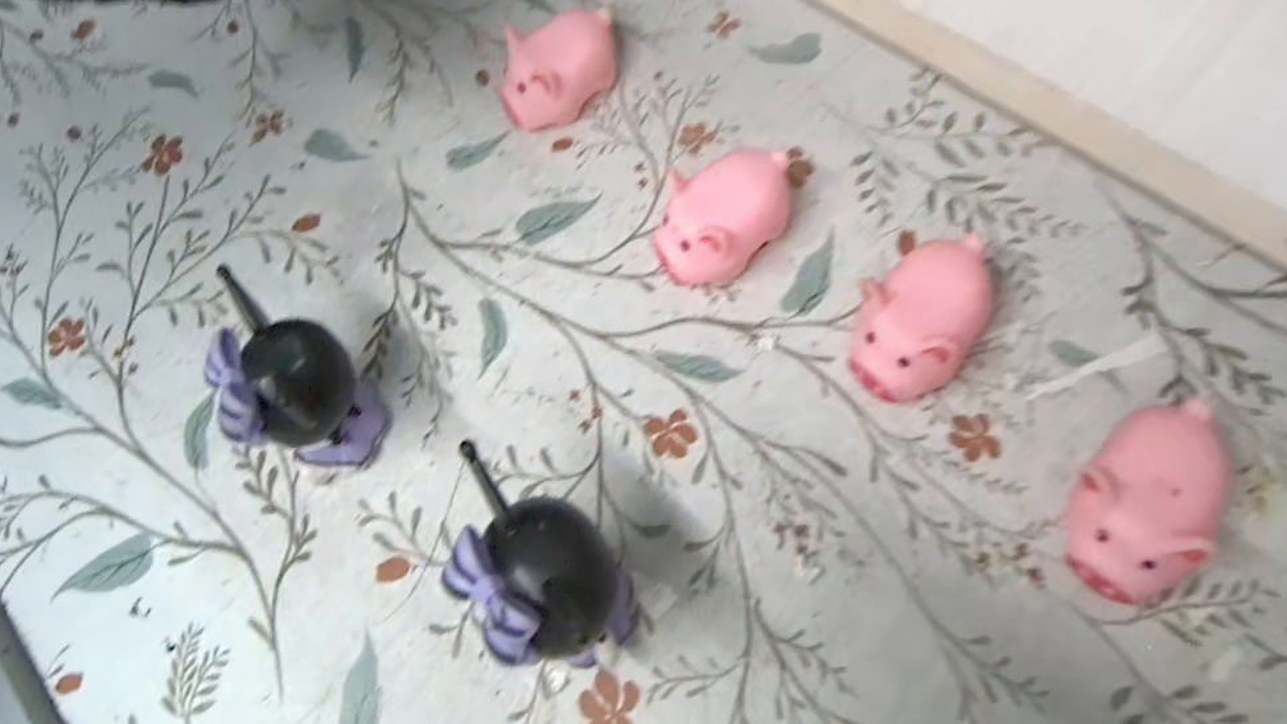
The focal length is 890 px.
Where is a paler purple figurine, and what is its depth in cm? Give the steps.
Pixel: (294, 397)
Endpoints: (212, 343), (378, 446)
Span in pixels = sqrt((378 - 212)**2 + (446 - 343)**2) = 195 px
Actual span ~ 5.7 cm
Distance from the camera = focal length * actual span / span in pixels = 890 * 5.7 / 195 = 26.0 cm
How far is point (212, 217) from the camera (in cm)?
34.5
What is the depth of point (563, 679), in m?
0.24
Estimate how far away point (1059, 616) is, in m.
0.23
